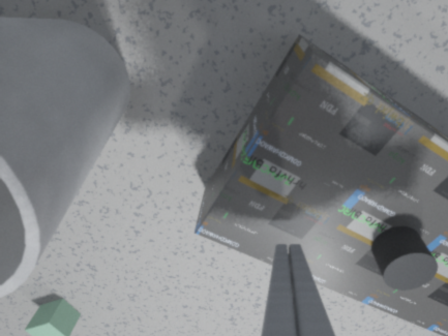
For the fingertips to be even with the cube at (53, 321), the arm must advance 23 millimeters.
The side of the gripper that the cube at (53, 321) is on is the left.
